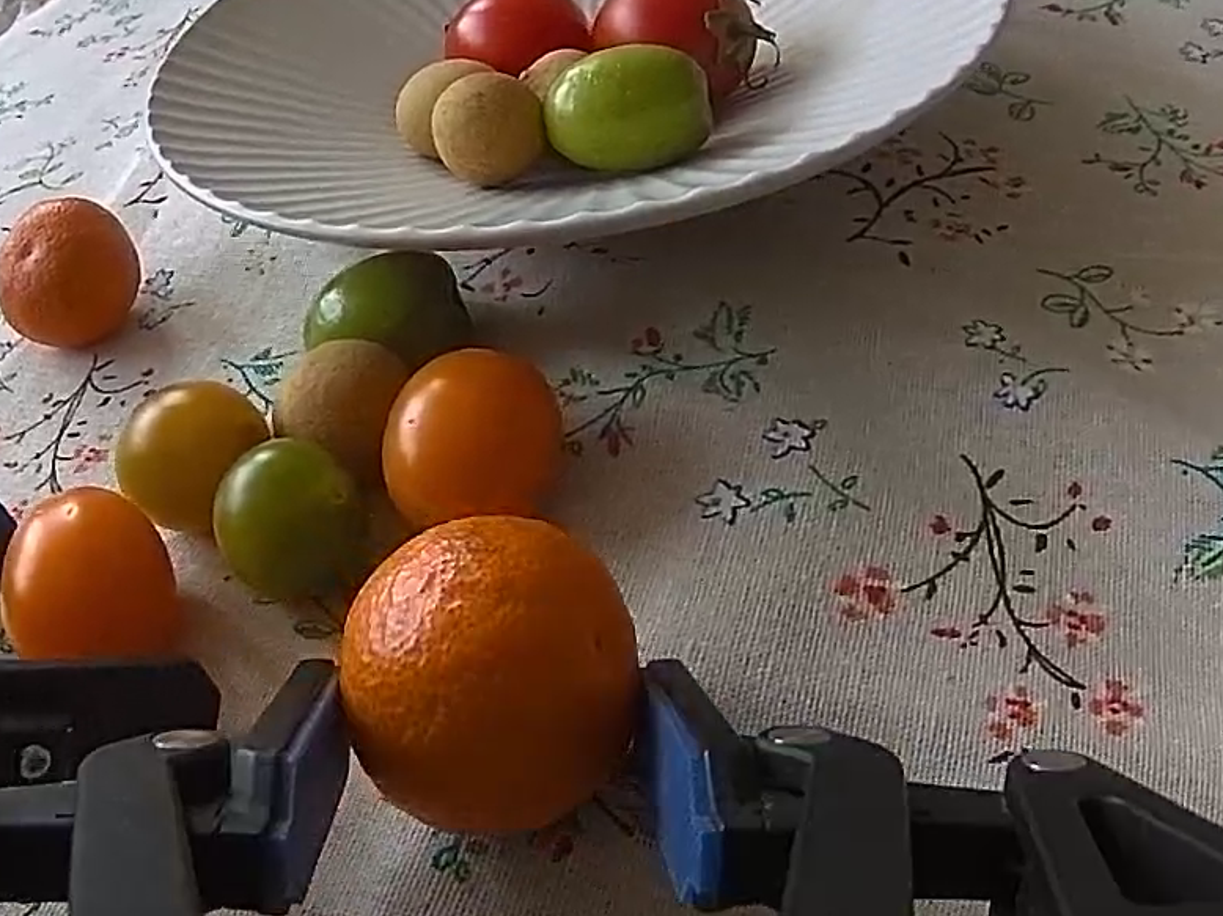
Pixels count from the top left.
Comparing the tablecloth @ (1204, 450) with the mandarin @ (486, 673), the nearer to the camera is the mandarin.
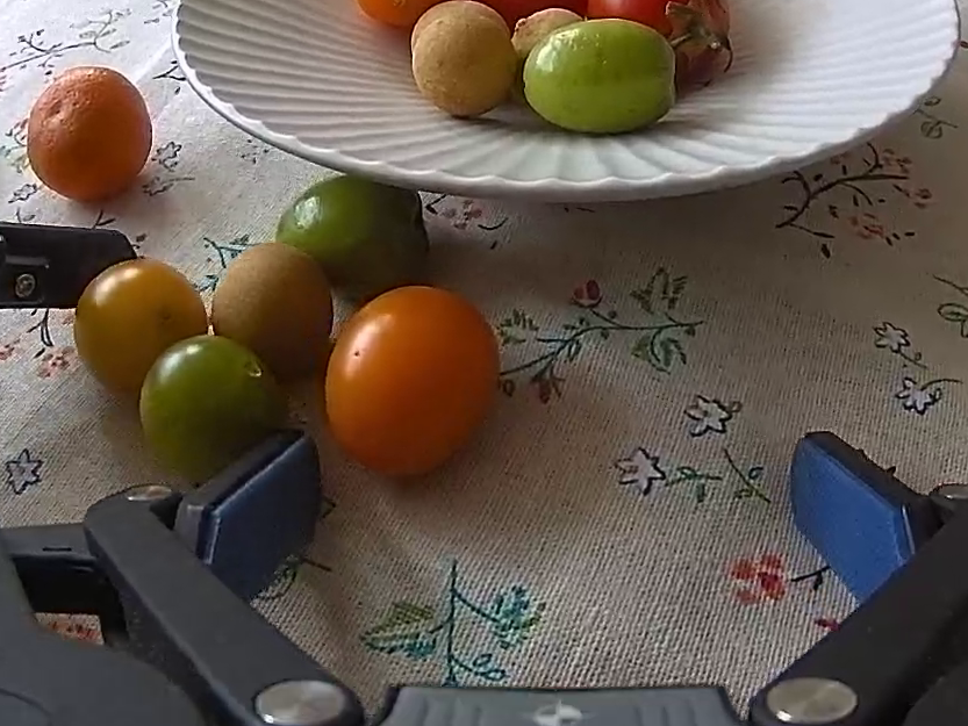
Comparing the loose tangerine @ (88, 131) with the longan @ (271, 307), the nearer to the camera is the longan.
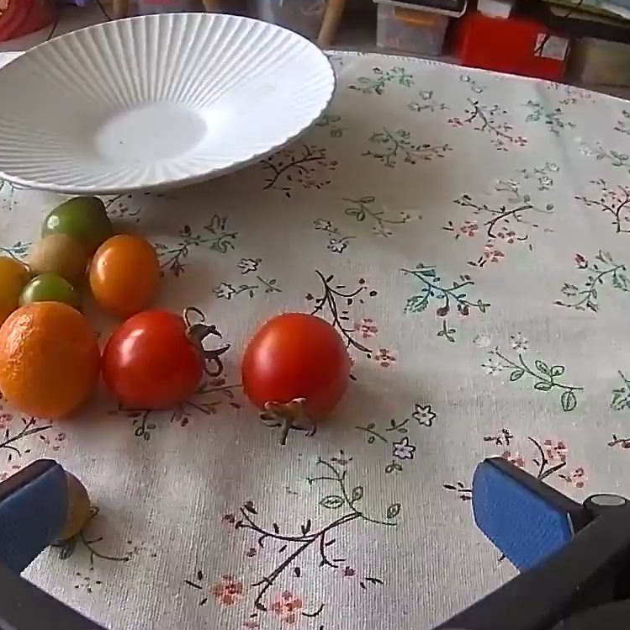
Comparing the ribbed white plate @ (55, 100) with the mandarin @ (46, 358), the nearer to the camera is the mandarin.
